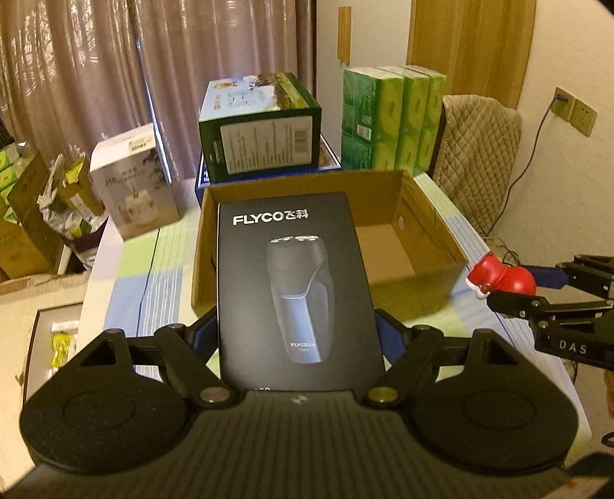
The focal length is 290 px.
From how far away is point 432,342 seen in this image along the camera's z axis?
3.36 inches

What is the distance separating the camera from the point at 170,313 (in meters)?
0.42

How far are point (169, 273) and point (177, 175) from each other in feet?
4.11

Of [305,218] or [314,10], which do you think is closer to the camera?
[305,218]

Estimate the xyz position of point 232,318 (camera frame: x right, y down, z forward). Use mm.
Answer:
(-32, 35, 131)

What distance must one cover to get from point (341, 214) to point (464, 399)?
12.4 cm

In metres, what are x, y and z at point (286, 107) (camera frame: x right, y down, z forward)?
(-0.022, -0.220, 0.428)

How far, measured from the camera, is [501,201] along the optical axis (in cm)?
88.0

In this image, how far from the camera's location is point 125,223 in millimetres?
496

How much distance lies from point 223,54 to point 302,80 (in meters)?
0.42

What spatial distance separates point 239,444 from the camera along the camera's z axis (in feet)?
0.14

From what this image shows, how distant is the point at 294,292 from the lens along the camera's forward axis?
13.8 cm

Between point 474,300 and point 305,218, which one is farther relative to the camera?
point 474,300

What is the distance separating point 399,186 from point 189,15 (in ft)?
4.09

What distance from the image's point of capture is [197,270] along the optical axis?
318 millimetres

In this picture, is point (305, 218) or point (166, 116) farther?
point (166, 116)

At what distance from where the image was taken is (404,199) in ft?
1.53

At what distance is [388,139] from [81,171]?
3.387ft

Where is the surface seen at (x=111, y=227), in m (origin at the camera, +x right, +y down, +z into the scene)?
(-0.428, -0.036, 0.549)

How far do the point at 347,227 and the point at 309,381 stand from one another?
84 mm

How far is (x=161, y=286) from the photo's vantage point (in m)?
0.45

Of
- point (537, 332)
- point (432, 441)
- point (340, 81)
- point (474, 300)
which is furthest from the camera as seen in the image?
point (340, 81)

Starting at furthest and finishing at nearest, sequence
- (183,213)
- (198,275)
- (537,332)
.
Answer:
1. (183,213)
2. (198,275)
3. (537,332)
